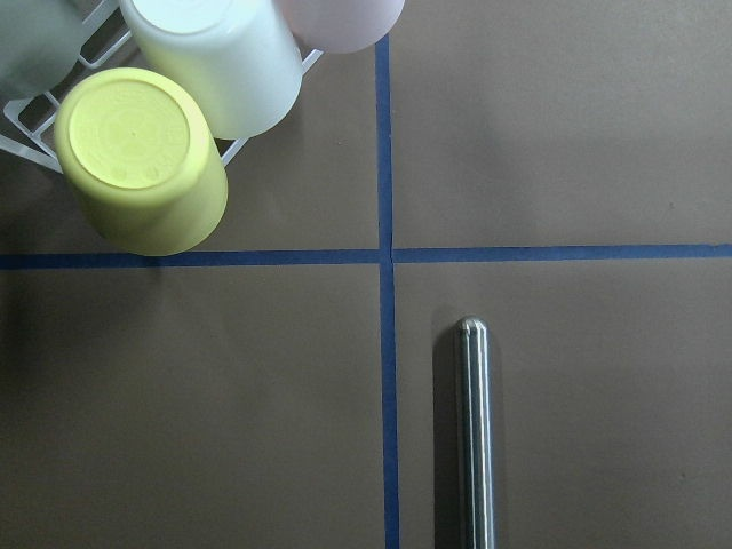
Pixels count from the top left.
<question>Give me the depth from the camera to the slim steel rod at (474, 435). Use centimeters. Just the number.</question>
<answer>34.9</answer>
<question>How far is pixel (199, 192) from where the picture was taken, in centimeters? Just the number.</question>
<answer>22.9</answer>
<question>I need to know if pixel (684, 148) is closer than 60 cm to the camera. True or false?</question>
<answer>true</answer>
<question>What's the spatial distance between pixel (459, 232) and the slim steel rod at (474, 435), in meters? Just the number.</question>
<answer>0.137</answer>
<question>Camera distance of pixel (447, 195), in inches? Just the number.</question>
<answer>14.6</answer>
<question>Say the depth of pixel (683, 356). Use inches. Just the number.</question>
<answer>14.8</answer>
